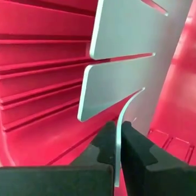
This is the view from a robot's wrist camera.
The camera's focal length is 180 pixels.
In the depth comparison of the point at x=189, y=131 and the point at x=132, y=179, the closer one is the point at x=132, y=179.
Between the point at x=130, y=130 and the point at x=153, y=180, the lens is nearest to the point at x=153, y=180.
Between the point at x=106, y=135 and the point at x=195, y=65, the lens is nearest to the point at x=106, y=135.
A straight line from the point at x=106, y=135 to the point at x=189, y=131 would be 20.8 centimetres long.
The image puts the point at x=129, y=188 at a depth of 7.7 centimetres.
